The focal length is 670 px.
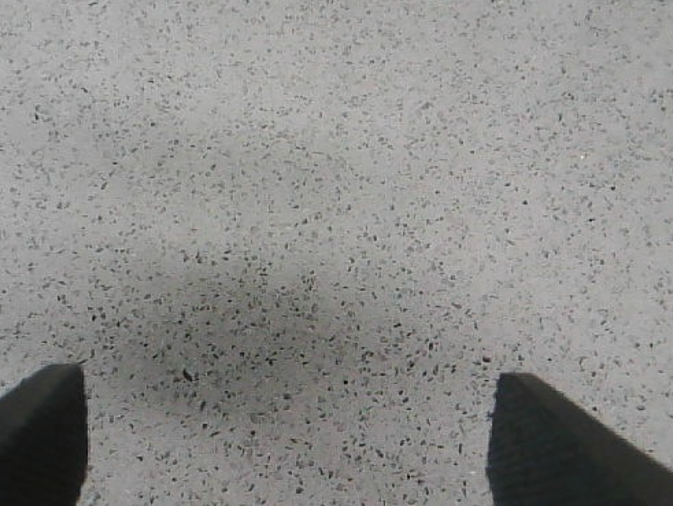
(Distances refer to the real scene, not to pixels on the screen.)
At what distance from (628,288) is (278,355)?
0.15 metres

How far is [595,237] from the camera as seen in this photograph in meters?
0.30

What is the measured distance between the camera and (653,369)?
279 mm

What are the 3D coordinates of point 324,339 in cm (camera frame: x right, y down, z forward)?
(-0.5, 3.5, 27.2)

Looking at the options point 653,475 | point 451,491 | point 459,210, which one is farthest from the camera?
point 459,210

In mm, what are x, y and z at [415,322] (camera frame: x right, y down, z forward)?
(32, 29, 278)

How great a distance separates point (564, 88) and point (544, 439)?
0.27m

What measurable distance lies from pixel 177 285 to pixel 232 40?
13.0 centimetres

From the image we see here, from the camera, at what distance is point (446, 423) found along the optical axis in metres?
0.26

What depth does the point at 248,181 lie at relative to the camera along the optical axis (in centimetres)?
29.9

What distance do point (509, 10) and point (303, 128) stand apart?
0.13 meters

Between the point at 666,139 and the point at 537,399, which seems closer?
the point at 537,399

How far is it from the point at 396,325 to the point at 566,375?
0.225ft

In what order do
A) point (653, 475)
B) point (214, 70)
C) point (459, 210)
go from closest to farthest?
1. point (653, 475)
2. point (459, 210)
3. point (214, 70)

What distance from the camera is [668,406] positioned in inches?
10.74

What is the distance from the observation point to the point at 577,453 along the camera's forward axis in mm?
90

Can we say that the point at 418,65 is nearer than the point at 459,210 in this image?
No

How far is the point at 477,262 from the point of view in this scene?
0.29 meters

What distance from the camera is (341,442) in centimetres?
25.6

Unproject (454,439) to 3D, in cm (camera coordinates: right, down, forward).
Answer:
(4.4, 7.1, 26.0)

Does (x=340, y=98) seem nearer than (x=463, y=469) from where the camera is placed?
No

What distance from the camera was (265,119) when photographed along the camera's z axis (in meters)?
0.31

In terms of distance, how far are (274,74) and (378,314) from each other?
0.13 meters
